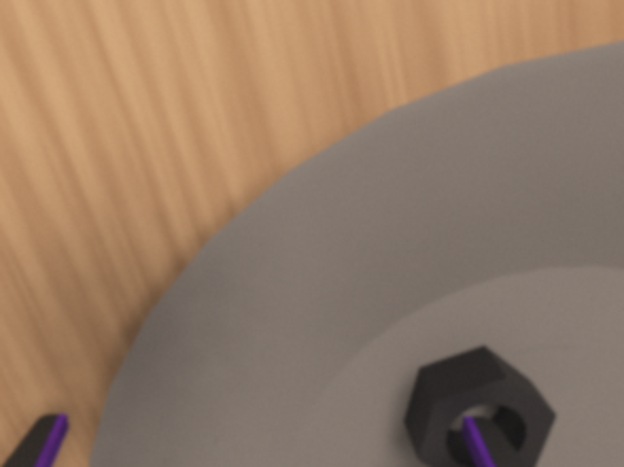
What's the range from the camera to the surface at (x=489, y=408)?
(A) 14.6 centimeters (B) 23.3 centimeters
A

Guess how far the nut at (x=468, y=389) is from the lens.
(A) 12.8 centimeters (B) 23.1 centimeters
A

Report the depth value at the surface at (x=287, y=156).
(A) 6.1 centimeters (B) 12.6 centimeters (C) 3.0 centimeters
B

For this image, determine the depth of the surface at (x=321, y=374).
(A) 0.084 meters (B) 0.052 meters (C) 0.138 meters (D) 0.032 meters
C

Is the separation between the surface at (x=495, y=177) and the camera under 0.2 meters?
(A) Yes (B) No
A

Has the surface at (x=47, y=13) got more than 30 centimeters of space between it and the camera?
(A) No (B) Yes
A

